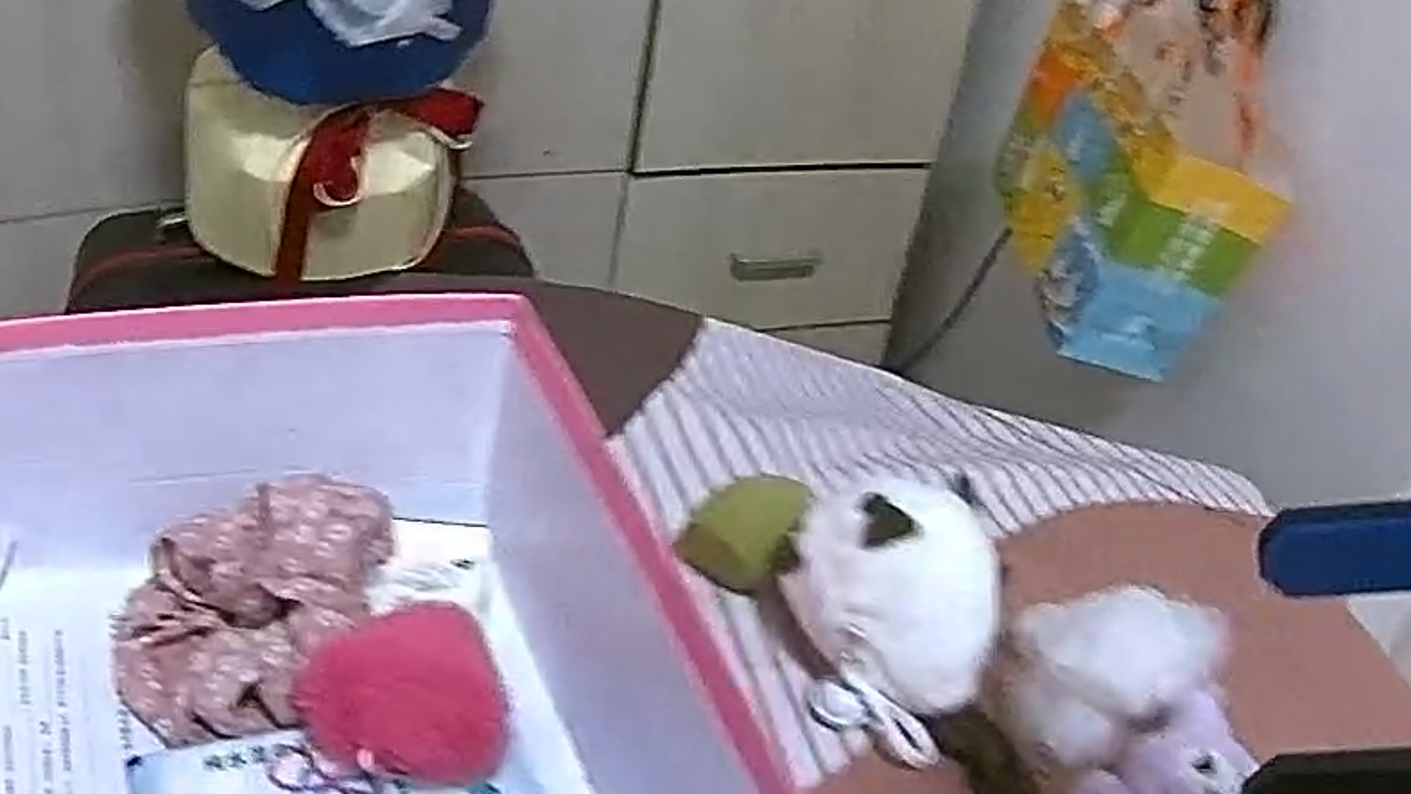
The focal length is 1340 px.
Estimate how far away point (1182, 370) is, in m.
1.03
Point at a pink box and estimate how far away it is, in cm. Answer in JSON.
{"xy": [52, 436], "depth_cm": 42.3}
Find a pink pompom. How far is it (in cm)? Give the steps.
Pixel: (400, 694)
Edge pixels: (311, 738), (498, 676)
Size in pixels = sqrt((498 - 311)**2 + (738 - 676)**2) = 197 px
Real size ~ 5.9 cm
Distance from the camera = focal length * real size / size in pixels = 1340 * 5.9 / 197 = 40.1 cm
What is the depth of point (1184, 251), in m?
0.90
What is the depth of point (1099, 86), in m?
0.94
